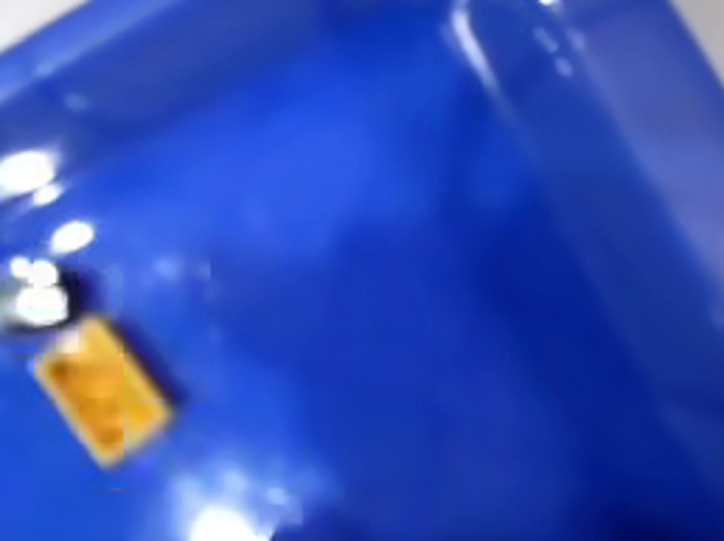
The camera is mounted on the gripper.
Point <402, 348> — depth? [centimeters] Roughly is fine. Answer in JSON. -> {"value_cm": 20}
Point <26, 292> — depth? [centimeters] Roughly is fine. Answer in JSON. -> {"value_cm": 20}
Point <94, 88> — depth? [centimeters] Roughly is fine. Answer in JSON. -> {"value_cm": 16}
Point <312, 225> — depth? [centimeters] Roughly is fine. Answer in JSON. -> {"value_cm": 20}
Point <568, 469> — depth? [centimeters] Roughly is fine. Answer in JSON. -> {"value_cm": 20}
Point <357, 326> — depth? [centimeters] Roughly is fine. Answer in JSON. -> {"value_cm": 20}
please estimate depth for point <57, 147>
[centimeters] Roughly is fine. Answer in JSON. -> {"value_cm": 18}
